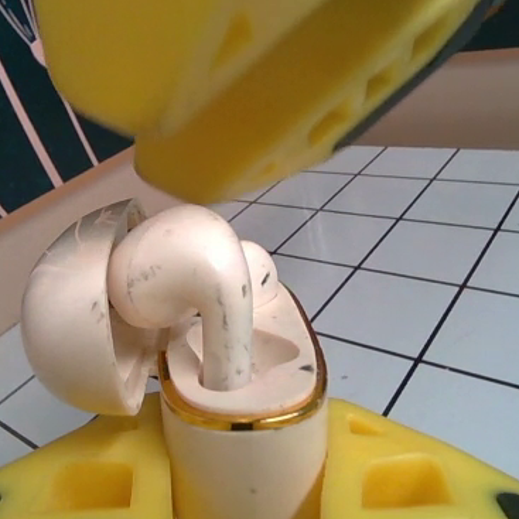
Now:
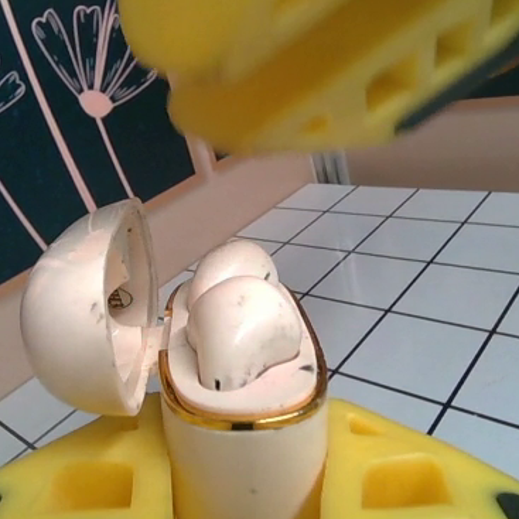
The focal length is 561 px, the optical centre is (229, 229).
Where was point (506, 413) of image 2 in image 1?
[478, 366]
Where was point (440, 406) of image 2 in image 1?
[411, 361]
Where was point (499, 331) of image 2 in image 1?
[470, 285]
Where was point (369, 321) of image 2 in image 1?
[339, 279]
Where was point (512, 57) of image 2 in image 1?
moved
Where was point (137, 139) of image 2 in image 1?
hidden
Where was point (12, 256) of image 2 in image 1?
out of view
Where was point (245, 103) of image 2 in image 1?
moved
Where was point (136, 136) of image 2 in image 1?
hidden
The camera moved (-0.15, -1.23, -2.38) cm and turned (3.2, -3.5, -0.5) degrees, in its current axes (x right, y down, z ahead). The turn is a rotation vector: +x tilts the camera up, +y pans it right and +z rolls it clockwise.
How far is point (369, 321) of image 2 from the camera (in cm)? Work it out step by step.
Same point in image 1: (339, 279)
Lens distortion: small
Without the rotation = (339, 279) rotated by (-3.2, 3.5, 0.5) degrees = (375, 313)
Shift in y = 313 - 321 = -8 px, too small to triangulate
Depth by eye ≈ 54.6 cm
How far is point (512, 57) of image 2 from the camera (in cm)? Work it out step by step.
Same point in image 1: it moved, so can't triangulate
Depth by eye ≈ 10.0 cm
